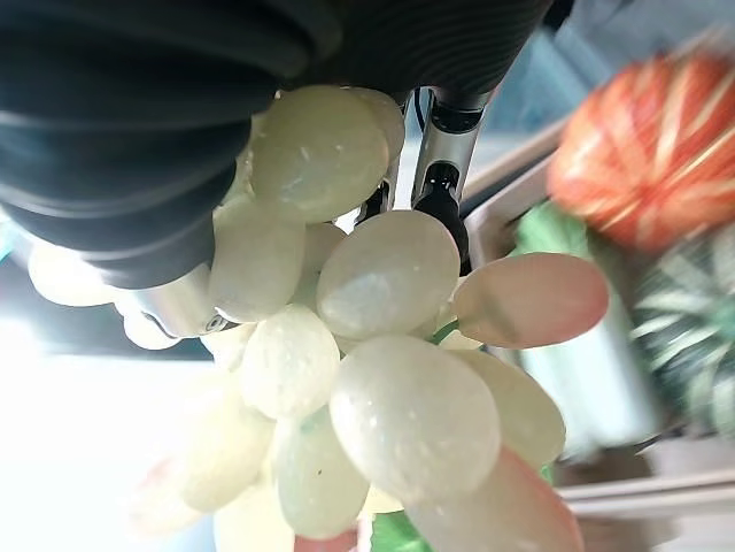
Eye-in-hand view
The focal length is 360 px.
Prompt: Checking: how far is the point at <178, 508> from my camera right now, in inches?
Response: 4.3 in

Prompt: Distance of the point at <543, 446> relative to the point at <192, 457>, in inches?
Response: 3.3 in

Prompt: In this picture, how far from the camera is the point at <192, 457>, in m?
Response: 0.089 m

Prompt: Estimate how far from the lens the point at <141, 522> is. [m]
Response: 0.118 m

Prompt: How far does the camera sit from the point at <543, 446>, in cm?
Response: 9.1 cm

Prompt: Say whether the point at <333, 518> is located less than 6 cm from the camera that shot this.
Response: No

